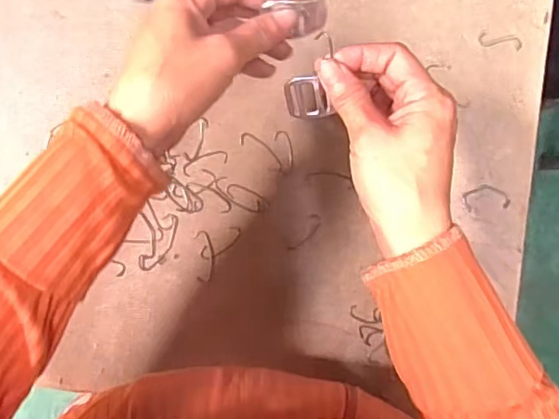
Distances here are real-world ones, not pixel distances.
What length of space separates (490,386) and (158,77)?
22.0 cm

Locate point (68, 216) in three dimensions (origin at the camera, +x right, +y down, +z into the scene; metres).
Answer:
(-0.097, 0.003, 0.254)

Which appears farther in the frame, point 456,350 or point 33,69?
point 33,69

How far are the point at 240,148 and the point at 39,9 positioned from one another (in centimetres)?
19.9

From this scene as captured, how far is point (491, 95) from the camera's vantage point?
48.2cm

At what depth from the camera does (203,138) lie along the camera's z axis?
1.470ft

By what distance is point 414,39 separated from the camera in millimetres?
473

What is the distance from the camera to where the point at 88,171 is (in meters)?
0.254

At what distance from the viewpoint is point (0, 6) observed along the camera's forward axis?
1.391 ft

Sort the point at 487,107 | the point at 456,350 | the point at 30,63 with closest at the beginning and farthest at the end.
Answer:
the point at 456,350 → the point at 30,63 → the point at 487,107

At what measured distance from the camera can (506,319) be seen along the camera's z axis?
298mm

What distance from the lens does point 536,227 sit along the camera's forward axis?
4.746 ft

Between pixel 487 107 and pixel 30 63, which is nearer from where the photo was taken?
pixel 30 63

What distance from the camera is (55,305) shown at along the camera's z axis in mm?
270

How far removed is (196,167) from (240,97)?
0.067 m

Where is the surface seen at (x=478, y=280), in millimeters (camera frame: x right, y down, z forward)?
(99, 34, 294)

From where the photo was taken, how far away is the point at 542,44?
1.597 ft

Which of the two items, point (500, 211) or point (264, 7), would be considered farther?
point (500, 211)

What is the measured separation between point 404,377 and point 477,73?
0.279 meters

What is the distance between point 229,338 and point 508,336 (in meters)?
0.226

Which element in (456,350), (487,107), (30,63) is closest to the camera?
(456,350)

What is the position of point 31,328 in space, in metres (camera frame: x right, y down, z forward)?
(-0.113, 0.053, 0.257)

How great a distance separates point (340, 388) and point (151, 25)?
0.874 ft
